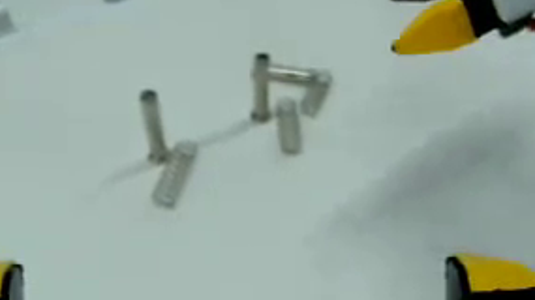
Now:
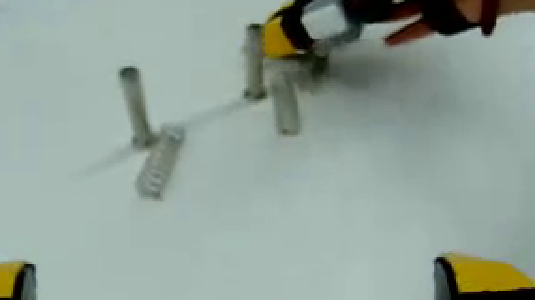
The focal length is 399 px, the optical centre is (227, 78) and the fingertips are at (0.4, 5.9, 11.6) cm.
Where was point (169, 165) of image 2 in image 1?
[182, 179]
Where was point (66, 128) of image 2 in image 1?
[85, 143]
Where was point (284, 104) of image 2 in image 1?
[288, 125]
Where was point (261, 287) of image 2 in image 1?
[265, 290]
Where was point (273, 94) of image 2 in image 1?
[277, 116]
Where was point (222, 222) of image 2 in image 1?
[229, 231]
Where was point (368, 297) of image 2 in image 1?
out of view
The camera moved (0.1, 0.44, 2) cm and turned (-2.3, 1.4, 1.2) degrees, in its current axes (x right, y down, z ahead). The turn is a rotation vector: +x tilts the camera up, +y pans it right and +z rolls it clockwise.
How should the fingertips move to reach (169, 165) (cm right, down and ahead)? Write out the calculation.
Same point in image 1: (182, 179)
Lens distortion: small
Corrected for the turn = (182, 179) rotated by (2.3, -1.4, -1.2) degrees = (175, 163)
Disparity in x = 175 − 169 = 6 px, too small to triangulate
Depth ≈ 24.5 cm
Right of the camera = (x − centre x) × depth / focal length = (169 − 227) × 24.5 / 399 = -3.6 cm
Down from the camera = (y − centre y) × depth / focal length = (165 − 78) × 24.5 / 399 = 5.3 cm
From the fingertips = (right, down, depth) − fingertips = (-3.6, 5.3, 24.5) − (0.4, 5.9, 11.6) = (-4.0, -0.6, 12.9) cm
If I closed now, would that point be between the fingertips? no
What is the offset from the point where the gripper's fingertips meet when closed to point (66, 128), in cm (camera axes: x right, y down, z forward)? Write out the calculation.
Same point in image 1: (85, 143)
Lens distortion: too large to triangulate
Depth ≈ 27.6 cm
Right of the camera ≈ -11.9 cm
Down from the camera ≈ 3.7 cm
From the fingertips = (right, down, depth) − fingertips = (-11.9, 3.7, 27.6) − (0.4, 5.9, 11.6) = (-12.3, -2.2, 16.0) cm
If I closed now, would that point be between the fingertips? no
